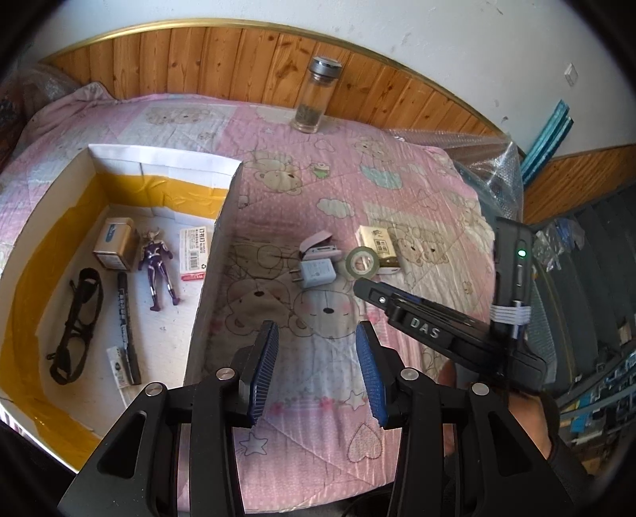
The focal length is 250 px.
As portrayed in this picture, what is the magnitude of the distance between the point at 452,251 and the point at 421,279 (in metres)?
0.141

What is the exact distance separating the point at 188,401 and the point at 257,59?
58.4cm

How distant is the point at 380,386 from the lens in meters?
0.073

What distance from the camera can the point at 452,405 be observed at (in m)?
0.062

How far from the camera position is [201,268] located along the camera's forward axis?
248 millimetres

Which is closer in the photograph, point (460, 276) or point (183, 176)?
point (183, 176)

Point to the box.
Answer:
[223, 254]

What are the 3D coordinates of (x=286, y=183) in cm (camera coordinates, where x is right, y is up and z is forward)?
(-4.6, 13.4, 38.7)

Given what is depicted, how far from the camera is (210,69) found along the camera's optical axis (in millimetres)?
378

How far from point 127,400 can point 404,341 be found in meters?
0.344

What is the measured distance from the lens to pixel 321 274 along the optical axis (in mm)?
298

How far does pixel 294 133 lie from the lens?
478mm

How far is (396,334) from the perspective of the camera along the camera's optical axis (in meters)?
0.310

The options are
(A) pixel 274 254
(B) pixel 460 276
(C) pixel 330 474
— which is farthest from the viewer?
(B) pixel 460 276

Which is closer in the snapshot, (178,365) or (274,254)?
(178,365)

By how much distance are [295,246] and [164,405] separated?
27.9 cm

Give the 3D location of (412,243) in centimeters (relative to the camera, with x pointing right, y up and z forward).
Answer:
(18.1, 4.1, 43.0)

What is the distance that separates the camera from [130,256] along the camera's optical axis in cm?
22.4
